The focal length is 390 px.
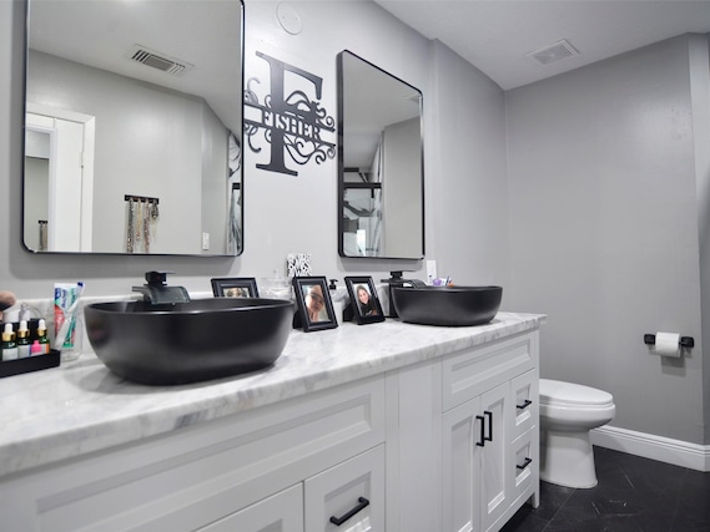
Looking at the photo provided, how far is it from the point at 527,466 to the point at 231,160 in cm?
174

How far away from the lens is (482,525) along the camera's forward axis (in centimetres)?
139

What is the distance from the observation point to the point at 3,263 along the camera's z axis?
3.08 ft

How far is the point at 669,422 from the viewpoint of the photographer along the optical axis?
7.39 ft

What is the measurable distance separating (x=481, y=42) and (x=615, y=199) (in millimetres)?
1282

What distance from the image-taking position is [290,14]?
157 centimetres

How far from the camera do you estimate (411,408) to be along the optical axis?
1091 mm

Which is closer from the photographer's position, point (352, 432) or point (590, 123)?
point (352, 432)

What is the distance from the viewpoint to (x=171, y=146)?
1228mm

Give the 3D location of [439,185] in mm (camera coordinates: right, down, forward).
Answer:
(482, -461, 2226)

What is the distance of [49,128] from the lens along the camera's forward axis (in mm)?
1008

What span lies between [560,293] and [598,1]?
1.68 m

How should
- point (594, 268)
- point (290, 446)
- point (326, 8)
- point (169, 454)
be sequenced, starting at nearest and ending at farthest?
point (169, 454)
point (290, 446)
point (326, 8)
point (594, 268)

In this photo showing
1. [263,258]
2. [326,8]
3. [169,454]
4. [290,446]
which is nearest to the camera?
[169,454]

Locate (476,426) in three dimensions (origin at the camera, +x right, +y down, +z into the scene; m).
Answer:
(0.42, 0.56, 1.36)

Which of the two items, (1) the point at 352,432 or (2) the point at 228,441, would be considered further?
(1) the point at 352,432

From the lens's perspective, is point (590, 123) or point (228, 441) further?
point (590, 123)

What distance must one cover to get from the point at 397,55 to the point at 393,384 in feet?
5.78

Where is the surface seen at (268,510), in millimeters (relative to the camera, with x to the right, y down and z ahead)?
(-168, 478, 766)

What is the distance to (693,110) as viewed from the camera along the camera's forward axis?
221 cm

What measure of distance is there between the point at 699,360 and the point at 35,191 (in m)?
3.04

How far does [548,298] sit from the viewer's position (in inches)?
108

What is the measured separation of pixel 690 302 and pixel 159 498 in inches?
107
